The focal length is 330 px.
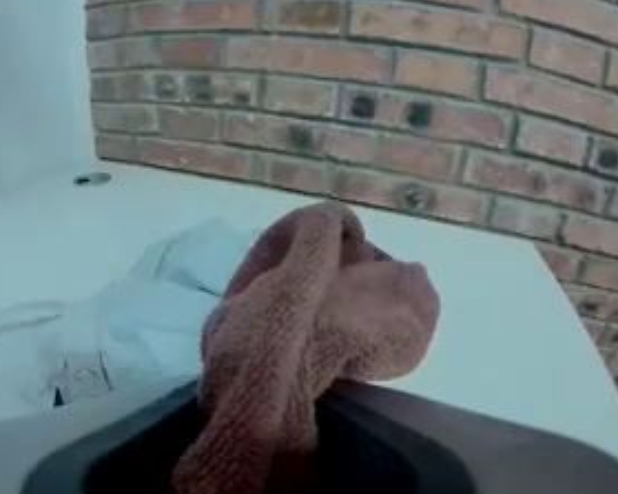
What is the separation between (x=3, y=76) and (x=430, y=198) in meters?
0.712

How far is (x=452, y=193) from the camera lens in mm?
490

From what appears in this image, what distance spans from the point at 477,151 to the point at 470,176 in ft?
0.120

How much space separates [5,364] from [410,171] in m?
0.525

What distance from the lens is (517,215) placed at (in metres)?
0.485

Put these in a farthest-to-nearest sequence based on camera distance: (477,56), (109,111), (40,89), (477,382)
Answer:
(109,111), (40,89), (477,56), (477,382)

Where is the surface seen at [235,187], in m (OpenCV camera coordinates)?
(-0.121, -0.100, 0.541)

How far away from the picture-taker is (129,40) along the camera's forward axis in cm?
46.6

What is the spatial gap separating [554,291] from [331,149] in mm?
361

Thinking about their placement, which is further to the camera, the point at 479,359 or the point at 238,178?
the point at 238,178

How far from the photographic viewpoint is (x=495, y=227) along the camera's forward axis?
50.1cm

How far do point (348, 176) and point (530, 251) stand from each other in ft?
0.980

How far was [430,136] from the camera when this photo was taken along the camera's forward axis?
1.502 ft

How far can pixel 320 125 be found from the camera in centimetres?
48.0

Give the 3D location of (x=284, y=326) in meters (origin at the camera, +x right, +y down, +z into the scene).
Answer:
(-0.006, 0.020, 0.083)

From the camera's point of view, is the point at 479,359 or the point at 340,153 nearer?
the point at 479,359

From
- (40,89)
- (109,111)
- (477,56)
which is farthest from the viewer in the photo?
(109,111)

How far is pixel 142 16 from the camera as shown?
442 mm

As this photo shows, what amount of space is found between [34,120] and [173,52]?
0.285m

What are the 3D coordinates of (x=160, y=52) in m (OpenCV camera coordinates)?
(-0.241, -0.326, 0.466)

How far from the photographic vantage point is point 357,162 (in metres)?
0.497

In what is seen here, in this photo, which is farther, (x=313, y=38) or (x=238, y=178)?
(x=238, y=178)

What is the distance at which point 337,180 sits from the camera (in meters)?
0.516
